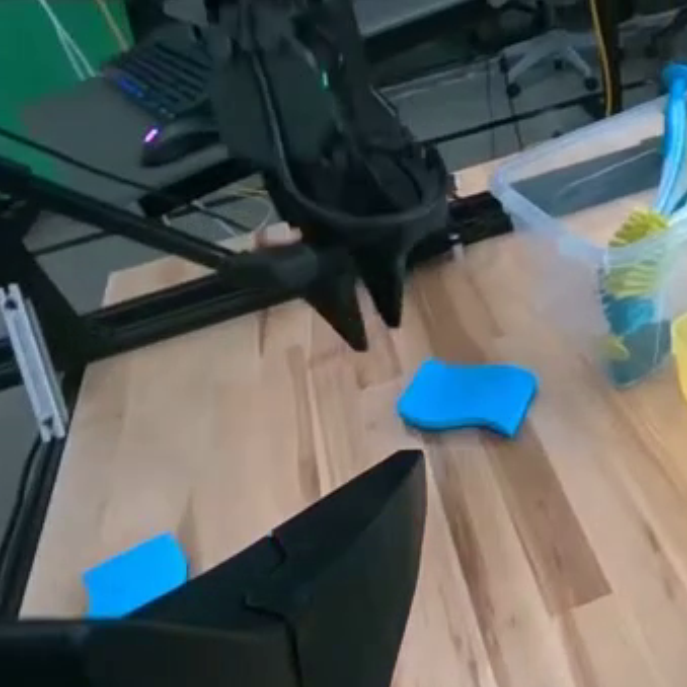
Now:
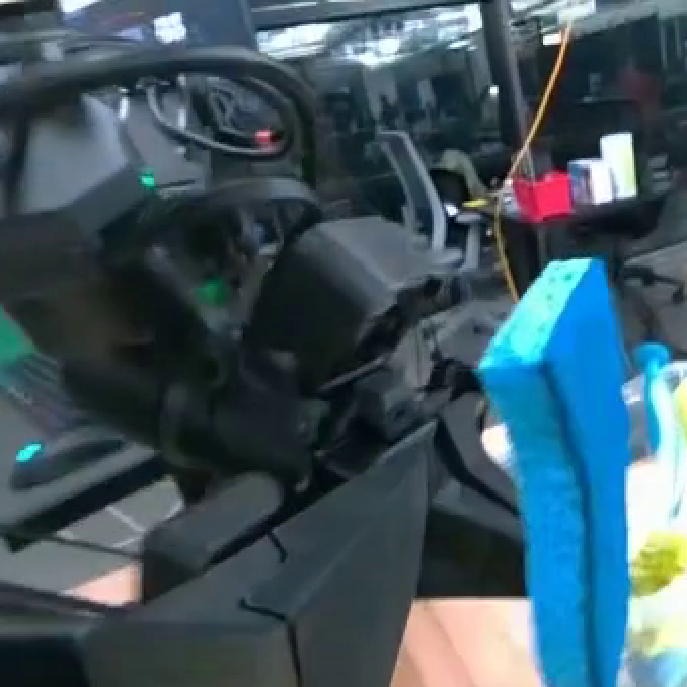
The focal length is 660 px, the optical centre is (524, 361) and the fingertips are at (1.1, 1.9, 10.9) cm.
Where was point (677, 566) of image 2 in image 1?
[646, 233]
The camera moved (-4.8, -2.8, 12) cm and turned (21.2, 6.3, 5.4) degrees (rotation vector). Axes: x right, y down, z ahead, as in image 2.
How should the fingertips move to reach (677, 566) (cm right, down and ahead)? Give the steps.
In image 1: (646, 233)
Lens distortion: small
Corrected for the turn = (646, 233) rotated by (-21.2, -6.3, -5.4) degrees = (570, 473)
Shift in x = 570 − 677 = -107 px
Pixels from centre = 570 − 524 = 46 px
Depth = (focal length × move right − pixels from centre × move ahead) / shift = (660 × (-4.8) − 46 × 12) / (-107) = (-3168 − 552) / (-107) = -3720 / (-107) = 34.8 cm
Right of the camera = (x − centre x) × depth / focal length = (677 − 524) × 34.8 / 660 = 8.1 cm
Down from the camera = (y − centre y) × depth / focal length = (566 − 361) × 34.8 / 660 = 10.8 cm
Offset = (right, down, depth) − fingertips = (8.1, 10.8, 34.8) − (1.1, 1.9, 10.9) = (7.0, 8.9, 23.9) cm
Would closing now pinch that exact spot? no
